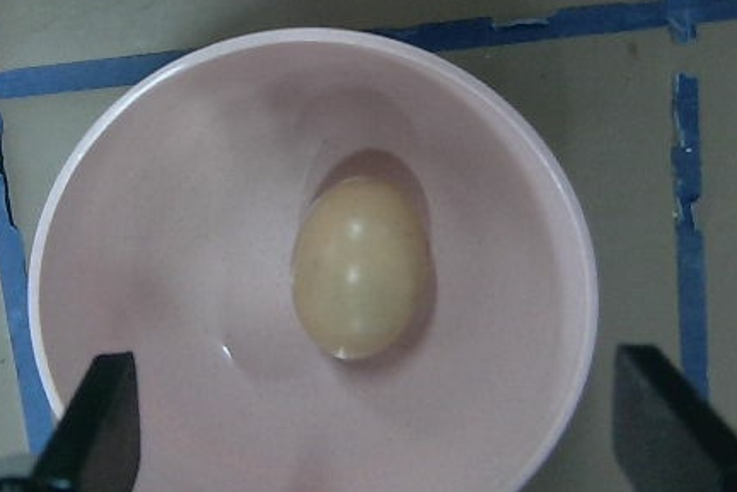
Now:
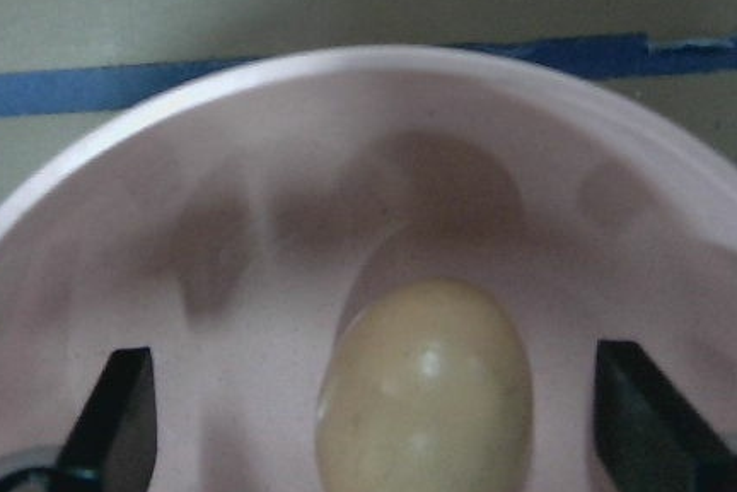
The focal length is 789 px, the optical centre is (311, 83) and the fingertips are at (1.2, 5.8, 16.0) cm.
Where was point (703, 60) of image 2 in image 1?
[530, 33]
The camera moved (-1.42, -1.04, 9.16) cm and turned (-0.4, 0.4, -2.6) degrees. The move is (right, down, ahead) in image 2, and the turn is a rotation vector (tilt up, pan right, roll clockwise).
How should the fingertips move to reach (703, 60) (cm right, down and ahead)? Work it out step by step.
Match in image 1: (530, 33)
Lens distortion: small
Without the rotation = (530, 33) rotated by (0.4, -0.4, 2.6) degrees = (526, 37)
Disparity in x = 526 - 703 = -177 px
Pixels from centre = 526 - 311 = 215 px
Depth = (focal length * move right - pixels from centre * move ahead) / disparity = (789 * (-1.42) - 215 * 9.16) / (-177) = (-1120.38 - 1969.4) / (-177) = -3089.78 / (-177) = 17.5 cm
Right of the camera = (x - centre x) * depth / focal length = (703 - 311) * 17.5 / 789 = 8.7 cm
Down from the camera = (y - centre y) * depth / focal length = (60 - 83) * 17.5 / 789 = -0.5 cm
Offset = (right, down, depth) - fingertips = (8.7, -0.5, 17.5) - (1.2, 5.8, 16.0) = (7.5, -6.3, 1.5) cm
Between the fingers? no
